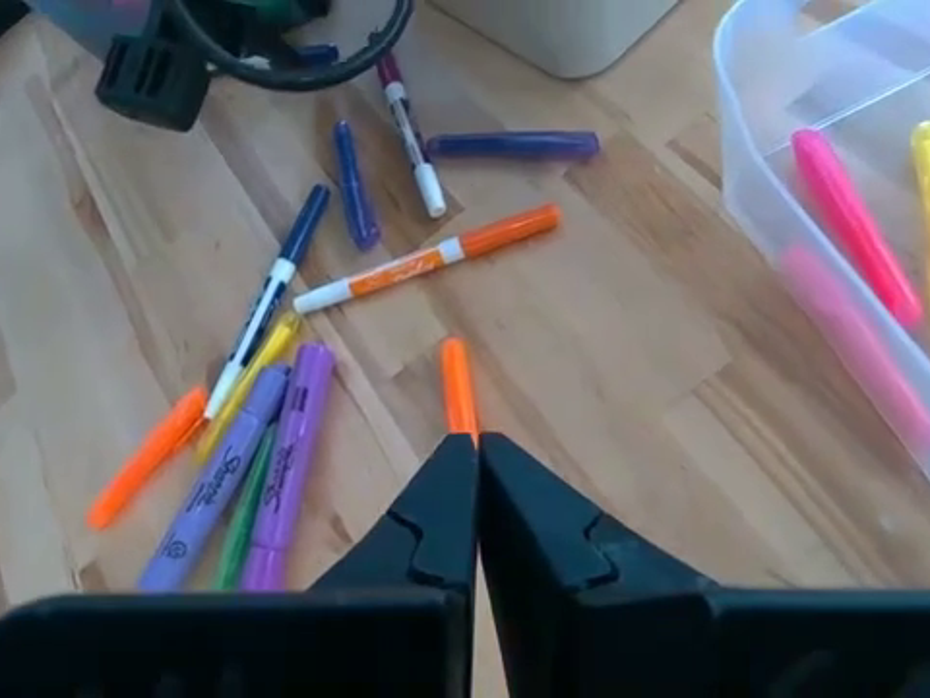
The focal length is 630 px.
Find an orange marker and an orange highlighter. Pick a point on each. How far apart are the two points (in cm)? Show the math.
Orange marker: pixel (535, 222), depth ≈ 29.1 cm
Orange highlighter: pixel (454, 355), depth ≈ 28.0 cm
Gap across the image ≈ 7.2 cm
Depth gap = 29.1 − 28.0 = 1.1 cm
Total distance = √(gap across the image² + depth gap²) = √(7.2² + 1.1²) = 7.3 cm
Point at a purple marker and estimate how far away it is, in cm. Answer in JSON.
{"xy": [179, 553], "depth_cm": 28.2}
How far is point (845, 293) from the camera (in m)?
0.21
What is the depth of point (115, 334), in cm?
36.3
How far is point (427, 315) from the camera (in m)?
0.30
